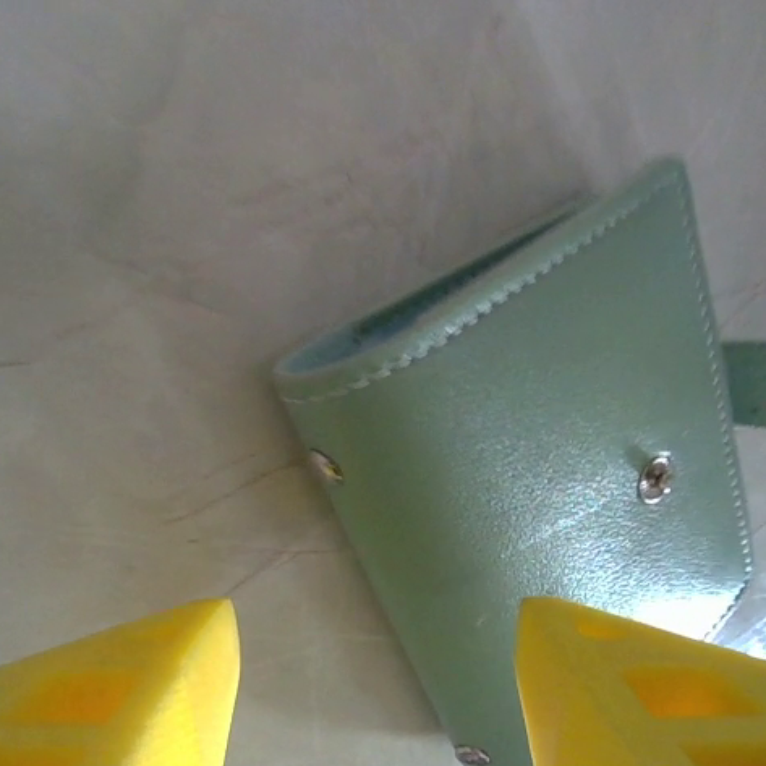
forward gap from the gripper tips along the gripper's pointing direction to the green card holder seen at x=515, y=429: 2 centimetres
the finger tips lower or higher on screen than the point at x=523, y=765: higher
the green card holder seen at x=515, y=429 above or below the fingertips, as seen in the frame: above
